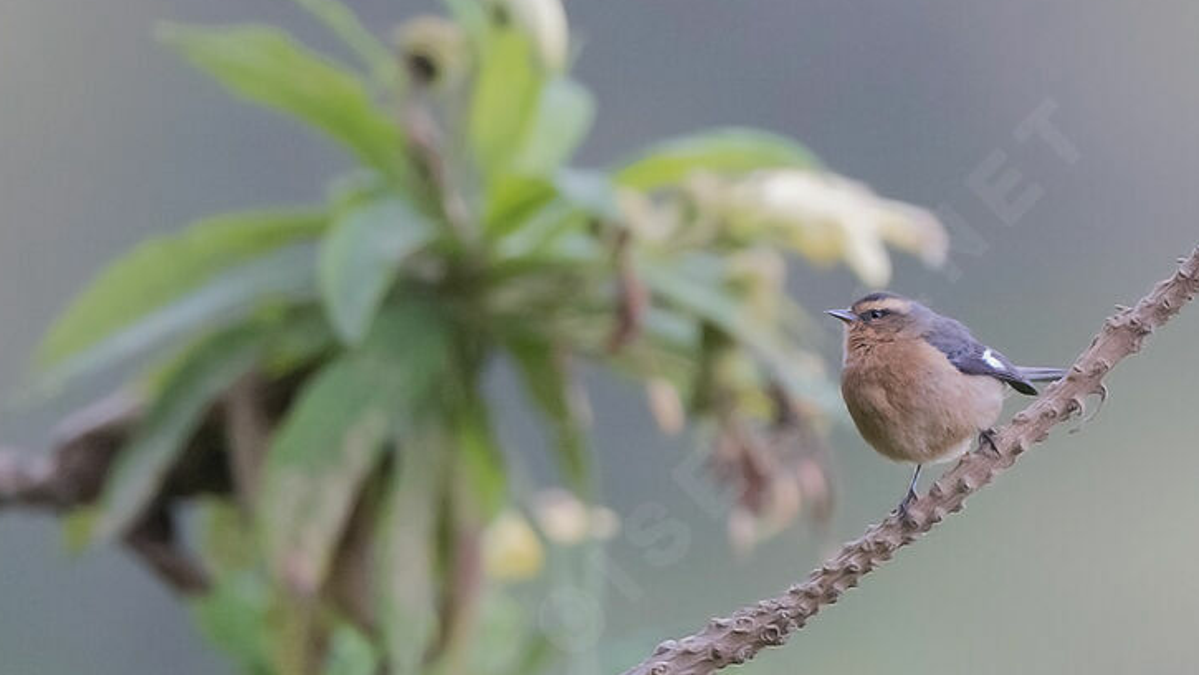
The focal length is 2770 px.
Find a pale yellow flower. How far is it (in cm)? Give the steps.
Pixel: (832, 220)
Edges: (725, 192), (946, 248)
Span in pixels = sqrt((946 - 725)^2 + (248 - 192)^2) = 228 px
Actual span ≈ 10.9 cm
Distance from the camera = focal length * actual span / span in pixels = 2770 * 10.9 / 228 = 132.4 cm
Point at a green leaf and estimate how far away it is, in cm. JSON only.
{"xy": [409, 556], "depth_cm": 125.2}
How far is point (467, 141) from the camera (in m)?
1.346
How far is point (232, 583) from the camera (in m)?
1.384
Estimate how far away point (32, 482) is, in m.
1.315
